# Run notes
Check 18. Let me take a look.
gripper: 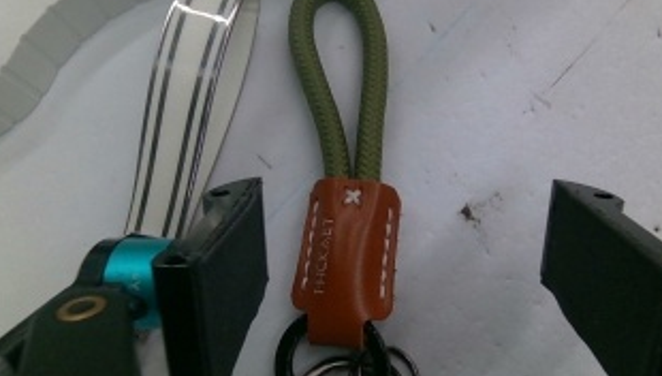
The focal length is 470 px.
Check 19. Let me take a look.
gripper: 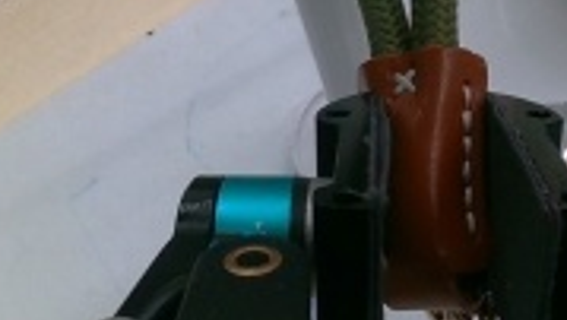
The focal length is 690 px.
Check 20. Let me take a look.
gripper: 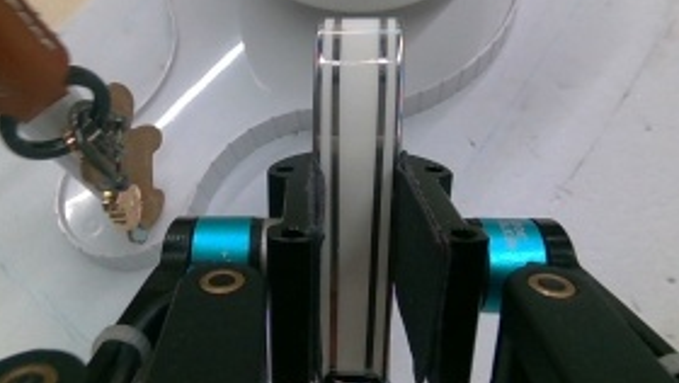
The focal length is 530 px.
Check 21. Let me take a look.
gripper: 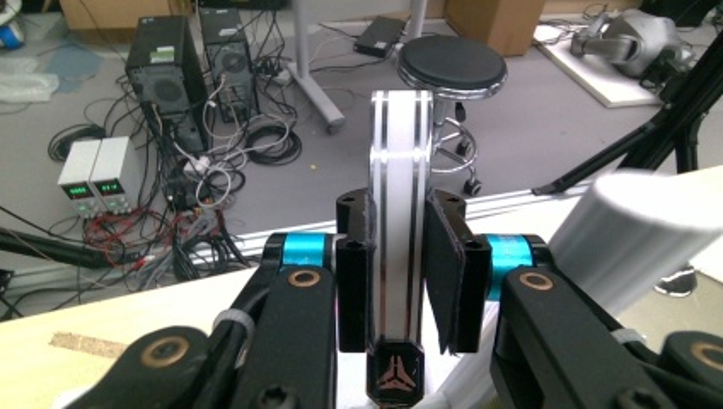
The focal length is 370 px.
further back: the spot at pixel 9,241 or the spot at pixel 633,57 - The spot at pixel 633,57.
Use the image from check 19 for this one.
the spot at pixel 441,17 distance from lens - 4 inches.
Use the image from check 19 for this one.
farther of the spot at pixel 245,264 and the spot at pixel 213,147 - The spot at pixel 213,147.
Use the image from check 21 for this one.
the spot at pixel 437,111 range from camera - 50 inches.
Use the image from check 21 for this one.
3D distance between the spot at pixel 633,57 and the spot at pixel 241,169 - 81 inches.
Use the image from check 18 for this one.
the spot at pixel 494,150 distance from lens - 5 inches.
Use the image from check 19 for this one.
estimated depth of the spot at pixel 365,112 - 4 inches.
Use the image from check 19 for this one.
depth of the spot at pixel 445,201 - 4 inches.
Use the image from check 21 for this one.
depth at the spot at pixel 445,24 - 94 inches.
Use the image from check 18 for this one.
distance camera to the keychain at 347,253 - 4 inches.
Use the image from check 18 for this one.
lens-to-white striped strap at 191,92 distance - 5 inches.
